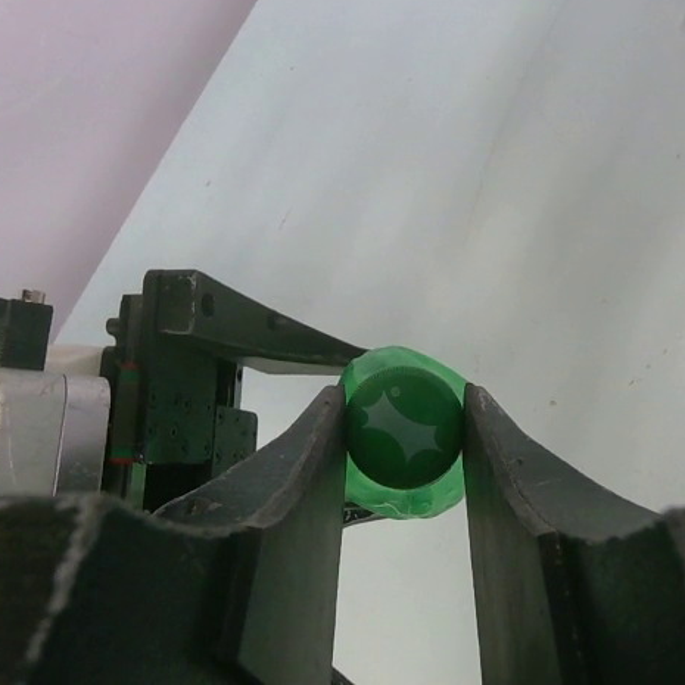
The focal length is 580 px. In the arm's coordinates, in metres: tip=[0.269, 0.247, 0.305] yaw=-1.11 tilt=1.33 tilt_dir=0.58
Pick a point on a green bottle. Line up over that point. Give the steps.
Green bottle: at (405, 397)
Going straight down, the gripper lands at: (405, 400)
Gap right in the picture ~ 0.004 m
Gap up in the picture ~ -0.002 m
Picture right, in the arm's axes = (cos(yaw), sin(yaw)) = (cos(-1.11), sin(-1.11)) = (0.445, -0.896)
Picture up, in the arm's axes = (-sin(yaw), cos(yaw)) = (0.896, 0.445)
Move = gap right * picture right + gap up * picture up = 0.004 * (0.445, -0.896) + (-0.002) * (0.896, 0.445) = (0.000, -0.004) m
New position = tip + move = (0.269, 0.247) + (0.000, -0.004) = (0.269, 0.243) m
Length of the move = sqrt(0.000**2 + (-0.004)**2) = 0.004 m
Lined up already (within 0.02 m)? 0.004 < 0.02, so yes
